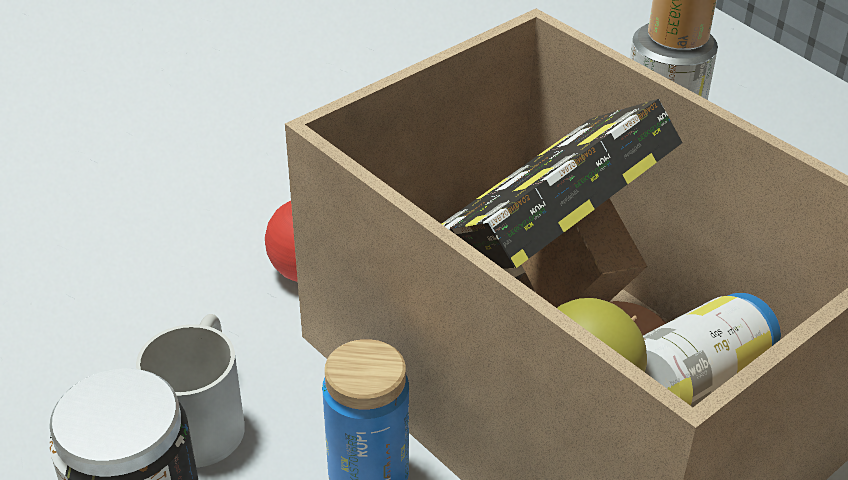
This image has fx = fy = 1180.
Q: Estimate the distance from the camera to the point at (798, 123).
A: 1.252 m.
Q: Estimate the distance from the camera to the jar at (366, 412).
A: 0.806 m.
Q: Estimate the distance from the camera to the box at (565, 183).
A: 0.822 m.
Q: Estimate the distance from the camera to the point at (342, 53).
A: 1.351 m.
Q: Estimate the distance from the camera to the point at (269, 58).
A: 1.341 m.
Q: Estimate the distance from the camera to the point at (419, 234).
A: 0.783 m.
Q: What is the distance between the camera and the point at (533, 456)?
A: 0.793 m.
